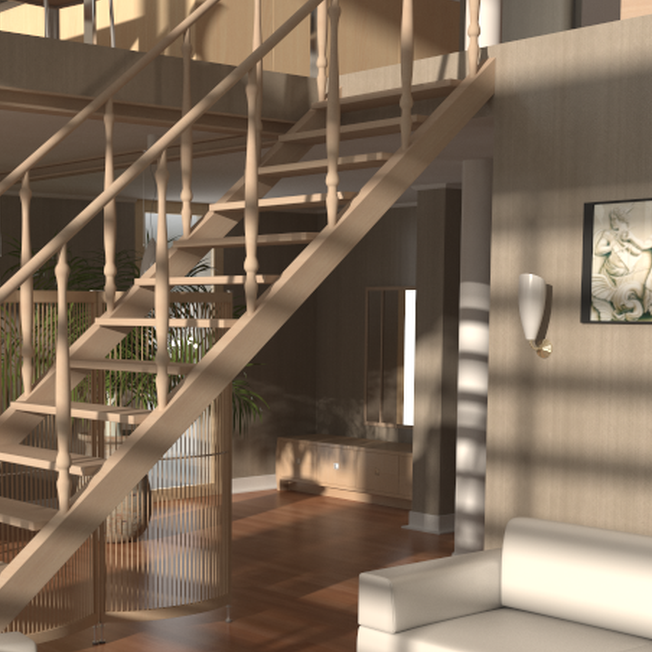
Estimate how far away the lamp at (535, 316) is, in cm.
536.8
